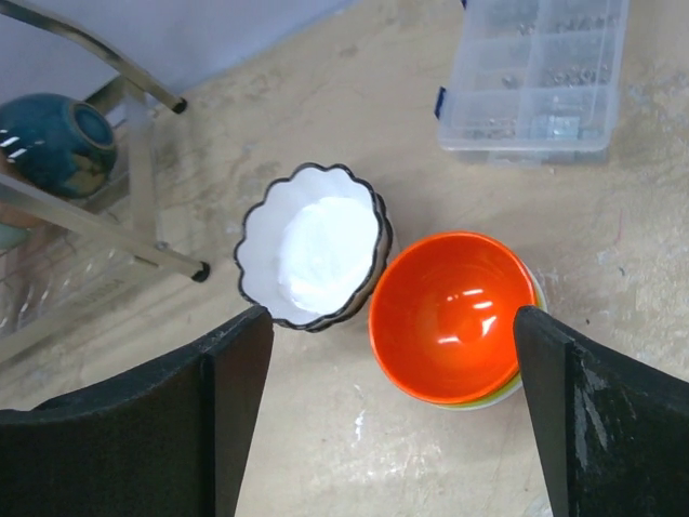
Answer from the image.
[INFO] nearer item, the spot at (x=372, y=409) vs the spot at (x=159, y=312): spot at (x=372, y=409)
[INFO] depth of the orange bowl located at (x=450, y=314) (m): 0.326
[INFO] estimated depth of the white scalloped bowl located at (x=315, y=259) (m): 0.427
